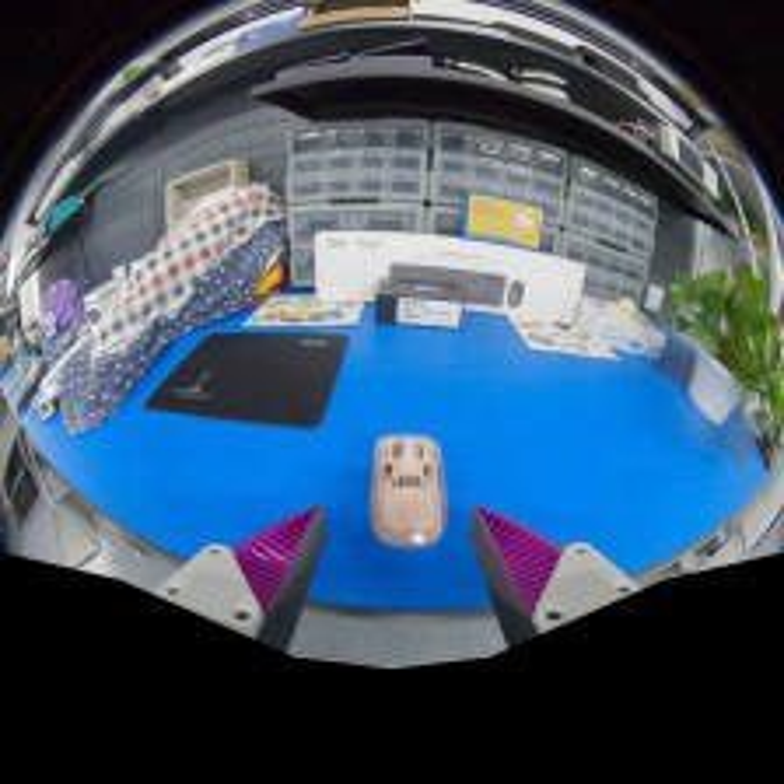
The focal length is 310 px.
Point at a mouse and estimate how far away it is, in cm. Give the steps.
Position in the image: (411, 481)
Endpoints: (372, 491), (442, 491)
Size in the image = 442 − 372 = 70 px
Actual size ≈ 5.5 cm
Distance from the camera = focal length × actual size / size in the image = 310 × 5.5 / 70 = 24.4 cm
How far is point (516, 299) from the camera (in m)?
0.553
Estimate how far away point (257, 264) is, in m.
0.525
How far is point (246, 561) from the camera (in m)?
0.092
